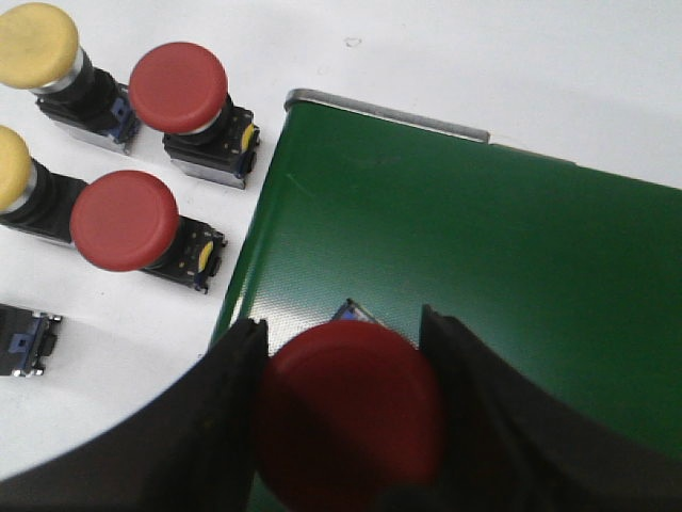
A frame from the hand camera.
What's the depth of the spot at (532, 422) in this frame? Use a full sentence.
From where the picture was taken, the spot at (532, 422) is about 7.6 centimetres away.

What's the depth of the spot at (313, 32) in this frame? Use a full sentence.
From where the picture was taken, the spot at (313, 32) is about 29.0 centimetres away.

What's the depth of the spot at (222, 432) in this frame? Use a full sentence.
From where the picture was taken, the spot at (222, 432) is about 8.4 centimetres away.

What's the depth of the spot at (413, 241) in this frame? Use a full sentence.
From where the picture was taken, the spot at (413, 241) is about 18.8 centimetres away.

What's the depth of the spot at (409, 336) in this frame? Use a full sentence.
From where the picture was taken, the spot at (409, 336) is about 17.9 centimetres away.

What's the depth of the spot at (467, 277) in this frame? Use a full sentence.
From where the picture was taken, the spot at (467, 277) is about 18.4 centimetres away.

